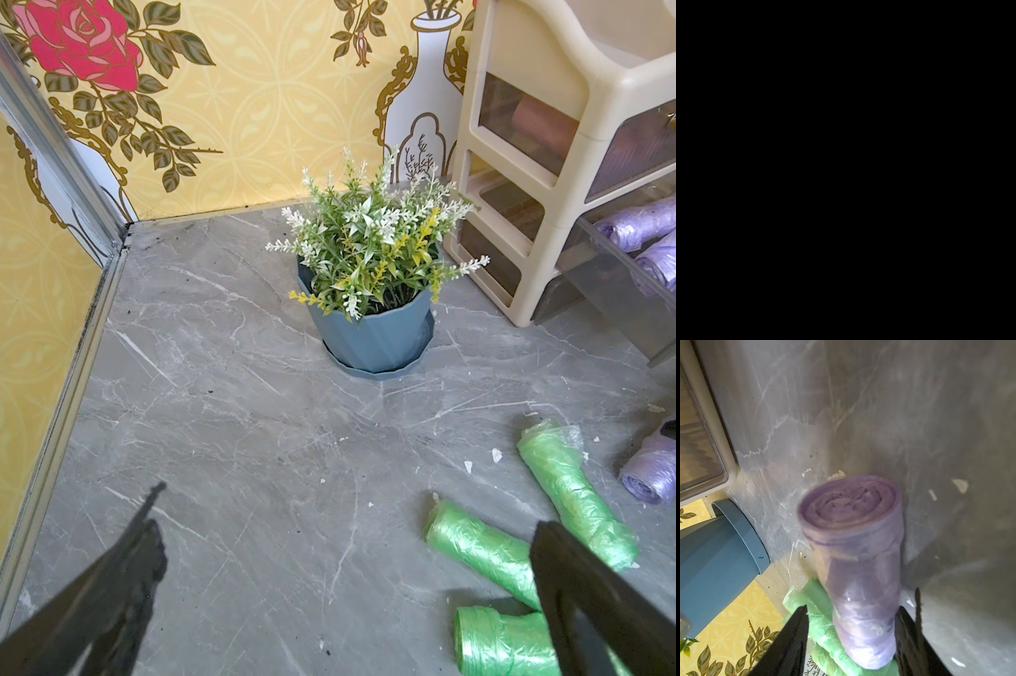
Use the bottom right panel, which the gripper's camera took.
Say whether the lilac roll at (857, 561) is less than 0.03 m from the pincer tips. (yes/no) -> no
